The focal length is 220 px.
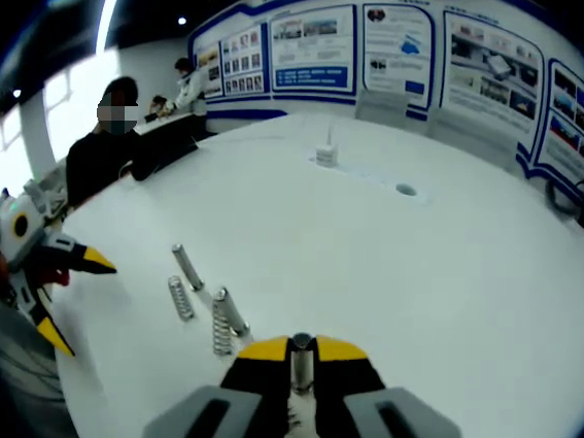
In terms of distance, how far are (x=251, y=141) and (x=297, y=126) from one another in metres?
0.233

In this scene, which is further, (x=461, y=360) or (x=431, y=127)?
(x=431, y=127)

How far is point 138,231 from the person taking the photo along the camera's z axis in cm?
29.7

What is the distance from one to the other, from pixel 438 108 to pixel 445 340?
2.984ft

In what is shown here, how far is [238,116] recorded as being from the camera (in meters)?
3.289

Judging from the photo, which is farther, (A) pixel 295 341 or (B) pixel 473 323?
(B) pixel 473 323

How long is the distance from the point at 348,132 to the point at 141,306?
0.736 m

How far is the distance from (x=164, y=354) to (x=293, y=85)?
279.9 cm

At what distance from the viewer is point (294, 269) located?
8.79 inches

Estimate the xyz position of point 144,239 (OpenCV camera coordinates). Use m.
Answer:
(-0.229, 0.027, 0.279)

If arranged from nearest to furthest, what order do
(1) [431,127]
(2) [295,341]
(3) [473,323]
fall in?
(2) [295,341]
(3) [473,323]
(1) [431,127]

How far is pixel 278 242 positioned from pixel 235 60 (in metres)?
3.609

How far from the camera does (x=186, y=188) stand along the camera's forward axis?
404 mm

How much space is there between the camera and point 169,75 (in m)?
3.209

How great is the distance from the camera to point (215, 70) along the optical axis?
3063 millimetres

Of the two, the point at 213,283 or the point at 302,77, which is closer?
the point at 213,283

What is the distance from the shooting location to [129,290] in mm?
201

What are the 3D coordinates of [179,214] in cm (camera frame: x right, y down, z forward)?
(-18.6, -0.9, 32.5)

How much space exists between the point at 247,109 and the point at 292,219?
10.946ft

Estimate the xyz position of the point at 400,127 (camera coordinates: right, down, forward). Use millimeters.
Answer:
(885, -785, 1533)

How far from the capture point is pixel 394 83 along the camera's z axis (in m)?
1.551

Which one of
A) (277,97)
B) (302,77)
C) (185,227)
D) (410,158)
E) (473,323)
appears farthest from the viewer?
(277,97)

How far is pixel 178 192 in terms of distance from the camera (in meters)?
0.391
